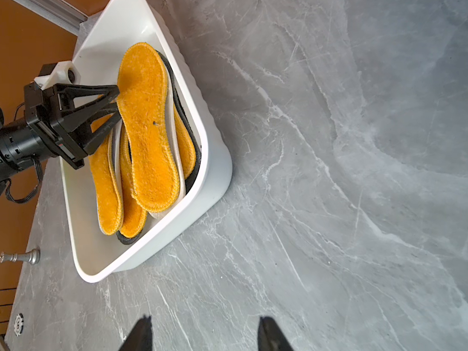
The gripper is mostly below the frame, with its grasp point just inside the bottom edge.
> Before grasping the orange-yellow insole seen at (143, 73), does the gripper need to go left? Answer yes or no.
Yes
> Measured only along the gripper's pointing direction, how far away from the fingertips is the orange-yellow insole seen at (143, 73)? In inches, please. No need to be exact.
14 inches
